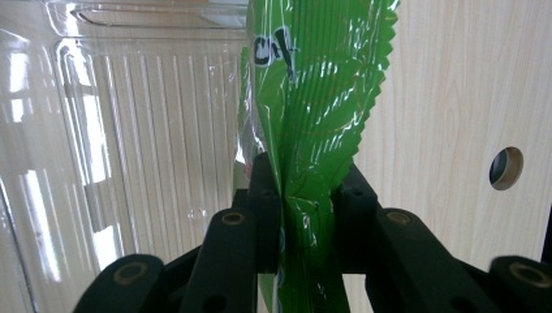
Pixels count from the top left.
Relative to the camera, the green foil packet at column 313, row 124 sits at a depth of 7.1 cm.
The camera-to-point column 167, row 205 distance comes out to 21.2 cm.
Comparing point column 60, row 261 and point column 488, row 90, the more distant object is point column 488, row 90.
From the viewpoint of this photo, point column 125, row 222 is 20.6 cm away.
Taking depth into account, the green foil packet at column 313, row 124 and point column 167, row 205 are 17.4 cm apart.
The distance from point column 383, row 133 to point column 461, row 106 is 8.9 cm.
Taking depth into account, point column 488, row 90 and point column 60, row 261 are 39.5 cm apart.
